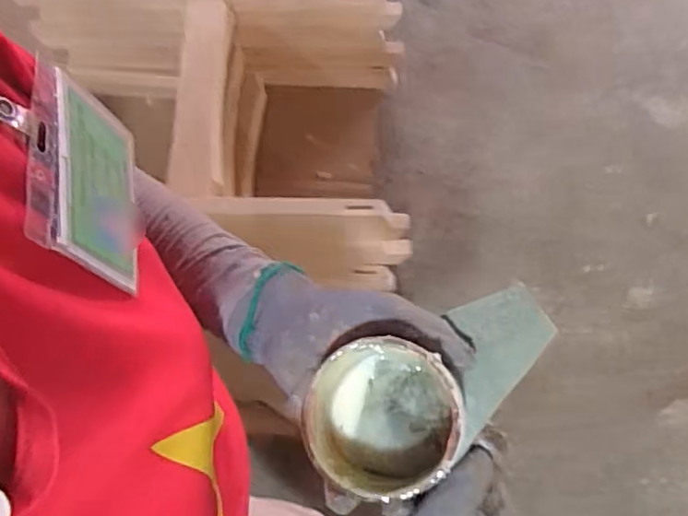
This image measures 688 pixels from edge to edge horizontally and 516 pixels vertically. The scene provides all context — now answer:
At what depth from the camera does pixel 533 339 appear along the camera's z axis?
35.2 cm

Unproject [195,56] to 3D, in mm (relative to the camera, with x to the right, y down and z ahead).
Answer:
(-288, -392, 1233)

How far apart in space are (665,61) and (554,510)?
4.047 ft

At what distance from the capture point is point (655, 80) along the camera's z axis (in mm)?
1729

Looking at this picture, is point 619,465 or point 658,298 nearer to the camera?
point 619,465

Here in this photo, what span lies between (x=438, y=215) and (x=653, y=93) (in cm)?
70.7

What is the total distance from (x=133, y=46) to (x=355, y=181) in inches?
22.36

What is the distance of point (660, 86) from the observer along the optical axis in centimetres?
172.1

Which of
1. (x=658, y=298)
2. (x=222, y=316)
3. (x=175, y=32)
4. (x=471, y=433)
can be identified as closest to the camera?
(x=471, y=433)

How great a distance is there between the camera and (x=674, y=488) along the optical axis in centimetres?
132.5

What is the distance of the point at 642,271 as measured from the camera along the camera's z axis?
151.5 cm

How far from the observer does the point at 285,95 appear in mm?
1472

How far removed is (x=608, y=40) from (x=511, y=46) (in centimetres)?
27.3

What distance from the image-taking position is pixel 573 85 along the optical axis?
172.7cm

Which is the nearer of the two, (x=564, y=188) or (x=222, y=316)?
(x=222, y=316)

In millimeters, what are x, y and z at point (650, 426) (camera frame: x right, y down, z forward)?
(664, 364, 1373)

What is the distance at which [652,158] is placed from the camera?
5.333 ft

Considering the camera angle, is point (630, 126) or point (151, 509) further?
point (630, 126)

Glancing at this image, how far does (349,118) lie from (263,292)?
3.668ft

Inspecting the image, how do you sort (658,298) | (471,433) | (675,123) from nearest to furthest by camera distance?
(471,433) → (658,298) → (675,123)

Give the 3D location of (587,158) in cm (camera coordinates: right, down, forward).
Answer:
(62.2, -25.6, 162.3)

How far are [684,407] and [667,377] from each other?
0.071 meters

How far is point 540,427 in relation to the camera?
1373 millimetres
